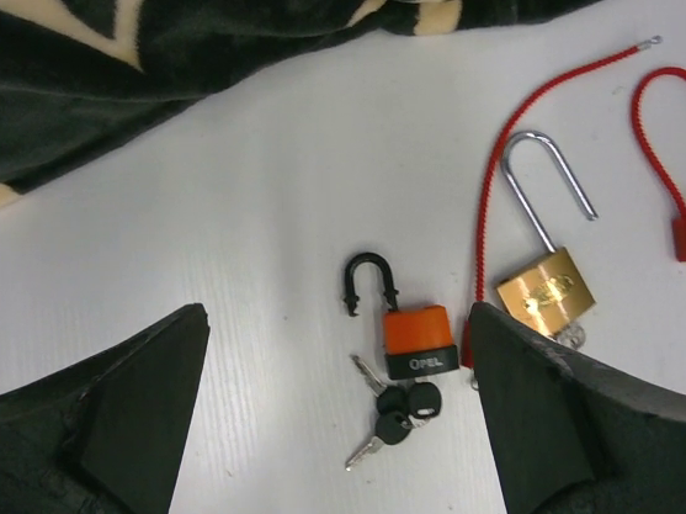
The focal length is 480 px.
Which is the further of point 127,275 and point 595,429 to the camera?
point 127,275

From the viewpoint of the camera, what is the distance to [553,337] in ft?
1.058

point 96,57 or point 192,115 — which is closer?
point 96,57

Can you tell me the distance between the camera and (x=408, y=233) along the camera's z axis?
32.5cm

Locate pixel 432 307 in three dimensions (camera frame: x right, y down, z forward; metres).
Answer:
(0.058, 0.032, 0.309)

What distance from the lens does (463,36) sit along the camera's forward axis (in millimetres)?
329

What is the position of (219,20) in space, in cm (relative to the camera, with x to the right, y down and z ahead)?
(-5.7, -11.0, 22.1)

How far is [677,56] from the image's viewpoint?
34.0cm

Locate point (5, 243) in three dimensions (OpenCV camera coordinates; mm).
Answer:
(-218, -9, 307)

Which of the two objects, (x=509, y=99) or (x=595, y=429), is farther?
(x=509, y=99)

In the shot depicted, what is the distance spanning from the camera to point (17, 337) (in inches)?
12.11

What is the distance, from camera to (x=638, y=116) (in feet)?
1.097

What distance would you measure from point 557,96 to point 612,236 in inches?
4.14

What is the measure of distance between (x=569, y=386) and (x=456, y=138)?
0.267 meters

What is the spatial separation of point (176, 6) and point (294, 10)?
0.196ft

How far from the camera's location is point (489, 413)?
13.0 centimetres

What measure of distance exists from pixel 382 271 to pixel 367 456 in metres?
0.124

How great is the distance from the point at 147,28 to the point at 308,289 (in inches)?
6.96

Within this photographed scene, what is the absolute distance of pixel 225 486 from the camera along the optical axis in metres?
0.316

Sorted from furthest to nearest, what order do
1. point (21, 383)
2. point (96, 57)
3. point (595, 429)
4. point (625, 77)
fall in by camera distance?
point (625, 77) → point (21, 383) → point (96, 57) → point (595, 429)

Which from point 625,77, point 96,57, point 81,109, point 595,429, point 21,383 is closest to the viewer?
point 595,429

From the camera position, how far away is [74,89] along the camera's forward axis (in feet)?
0.672

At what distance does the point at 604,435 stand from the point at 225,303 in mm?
270
